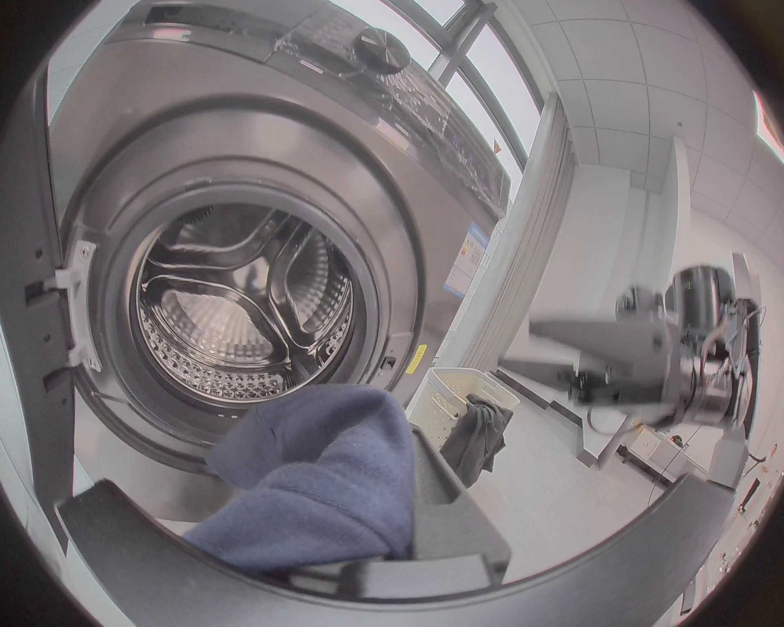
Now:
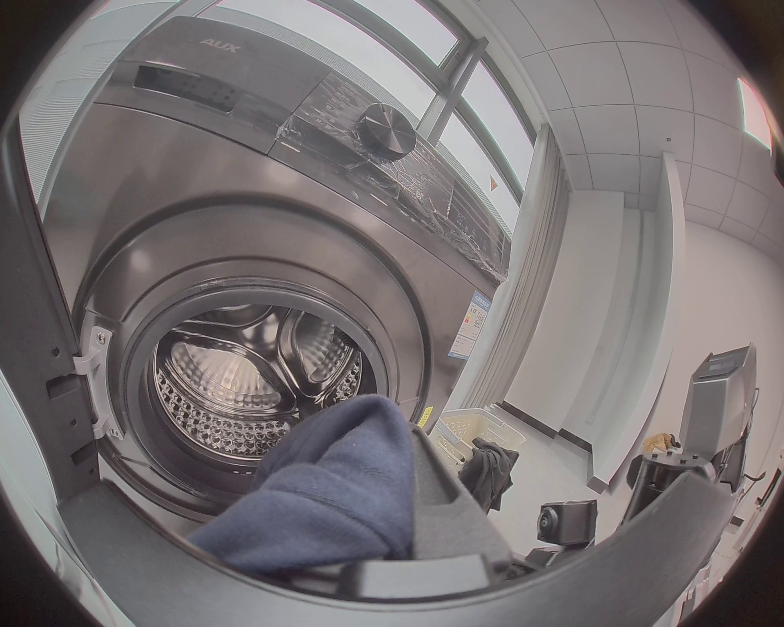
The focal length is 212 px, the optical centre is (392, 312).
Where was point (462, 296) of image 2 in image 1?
[458, 224]
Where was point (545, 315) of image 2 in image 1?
[543, 286]
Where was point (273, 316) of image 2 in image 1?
[264, 259]
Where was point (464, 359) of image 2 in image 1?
[459, 296]
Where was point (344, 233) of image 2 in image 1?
[337, 138]
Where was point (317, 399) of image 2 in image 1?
[310, 350]
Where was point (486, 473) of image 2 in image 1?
[480, 429]
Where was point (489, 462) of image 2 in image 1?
[483, 418]
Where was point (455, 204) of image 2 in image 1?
[451, 126]
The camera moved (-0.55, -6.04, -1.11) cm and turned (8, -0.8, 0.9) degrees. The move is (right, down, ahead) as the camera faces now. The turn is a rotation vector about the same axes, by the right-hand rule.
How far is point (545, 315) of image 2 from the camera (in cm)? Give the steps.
Match in image 1: (543, 286)
Lens distortion: too large to triangulate
Estimated depth ≈ 204.1 cm
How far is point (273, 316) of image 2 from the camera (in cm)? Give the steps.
Match in image 1: (264, 259)
Lens distortion: too large to triangulate
Estimated depth ≈ 42.6 cm
